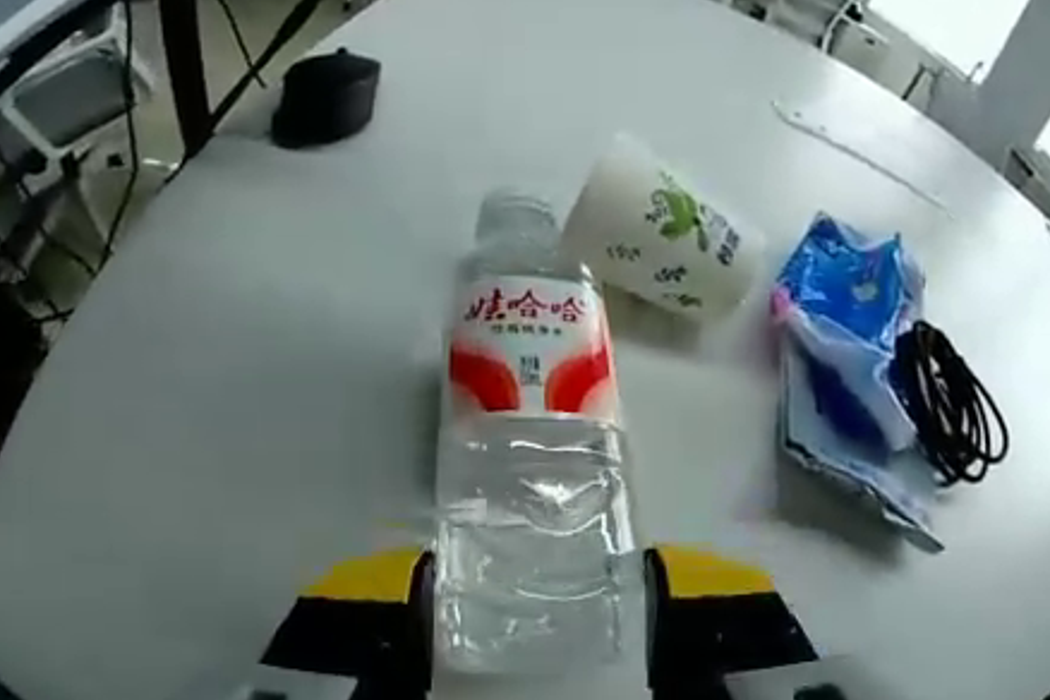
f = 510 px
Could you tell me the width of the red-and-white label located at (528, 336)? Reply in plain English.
It measures about 0.045 m.

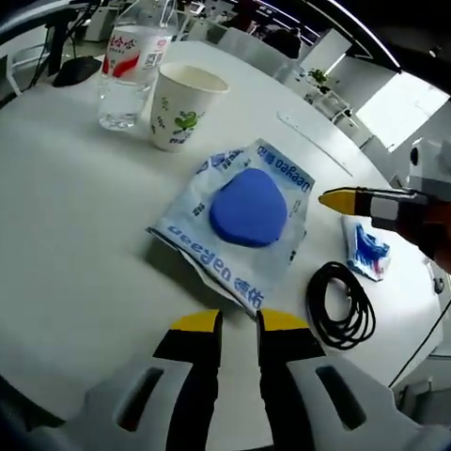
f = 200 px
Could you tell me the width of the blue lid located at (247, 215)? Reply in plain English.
It measures about 0.072 m.

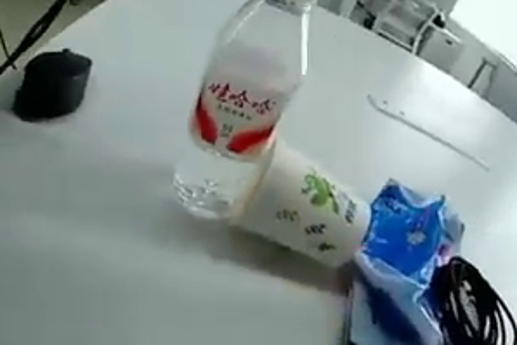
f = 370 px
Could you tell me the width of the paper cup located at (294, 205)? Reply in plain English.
It measures about 0.052 m.

